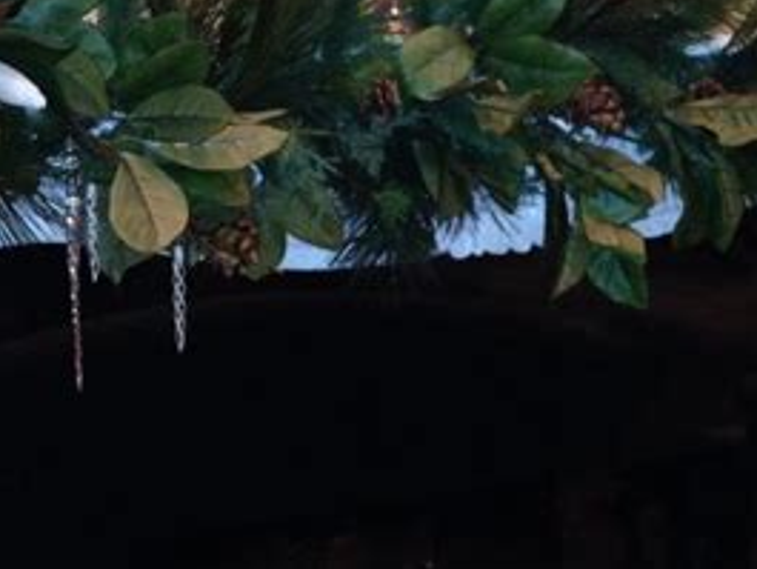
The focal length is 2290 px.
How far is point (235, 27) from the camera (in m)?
1.930
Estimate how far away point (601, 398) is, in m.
2.626
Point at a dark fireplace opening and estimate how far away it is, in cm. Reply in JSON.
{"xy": [335, 510], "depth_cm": 252.9}
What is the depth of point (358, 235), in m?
2.054
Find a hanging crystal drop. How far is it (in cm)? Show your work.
Position in the image: (75, 267)
Opposite edges: (75, 164), (78, 393)
Apparent size = √((78 - 75)² + (393 - 164)²) = 229 px
Physical size ≈ 19.2 cm
Depth = focal length · physical size / apparent size = 2290 · 19.2 / 229 = 192.0 cm
